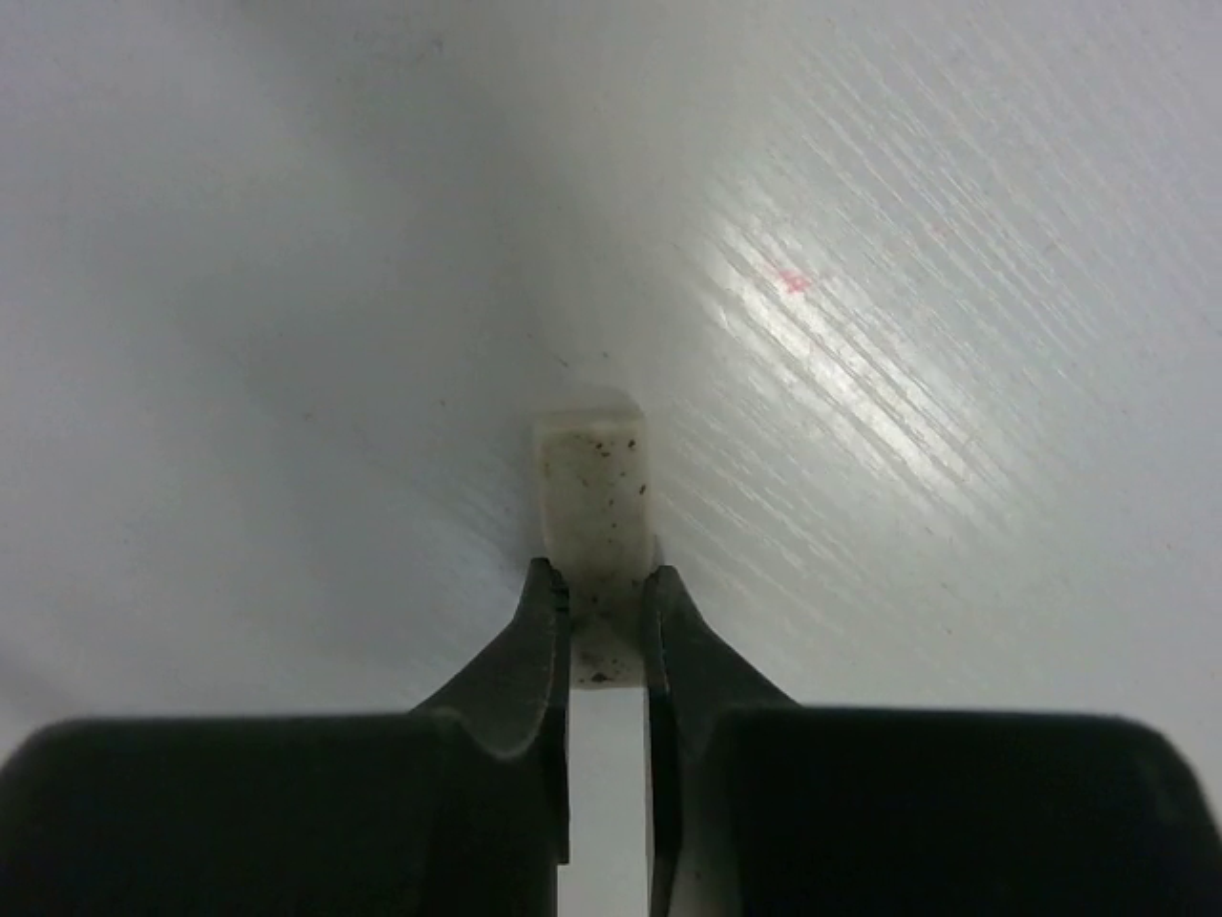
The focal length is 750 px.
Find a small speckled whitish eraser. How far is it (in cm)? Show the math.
Pixel: (592, 467)
Edges: (587, 411), (611, 684)
Size in the image = √((611 - 587)² + (684 - 411)²) = 274 px
Actual size ≈ 5.0 cm
Depth = focal length × actual size / size in the image = 750 × 5.0 / 274 = 13.7 cm
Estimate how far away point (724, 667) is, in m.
0.091
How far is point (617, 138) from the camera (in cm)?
12.5
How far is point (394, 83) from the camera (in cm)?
12.2
